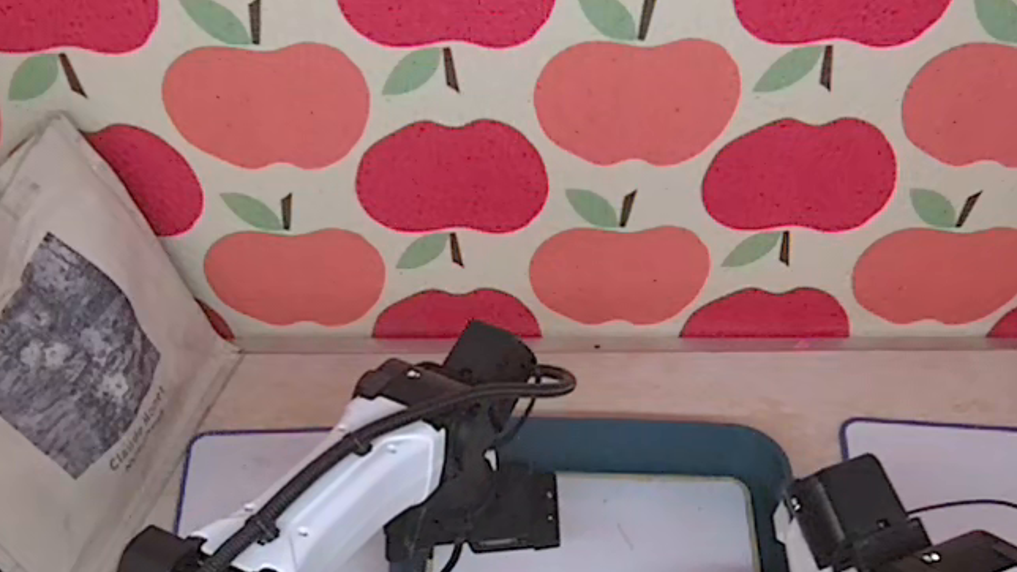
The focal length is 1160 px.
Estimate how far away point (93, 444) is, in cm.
103.9
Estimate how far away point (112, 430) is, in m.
1.045
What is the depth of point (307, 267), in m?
1.202
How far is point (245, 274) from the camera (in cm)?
120.3
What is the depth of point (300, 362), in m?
1.217
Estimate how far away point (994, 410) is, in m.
1.180
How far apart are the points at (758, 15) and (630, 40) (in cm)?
11.1
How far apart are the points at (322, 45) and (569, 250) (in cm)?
31.9
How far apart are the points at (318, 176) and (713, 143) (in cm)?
38.1
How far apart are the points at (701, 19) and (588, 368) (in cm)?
36.7
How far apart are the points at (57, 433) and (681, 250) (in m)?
0.632
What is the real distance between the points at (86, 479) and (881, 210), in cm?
80.6
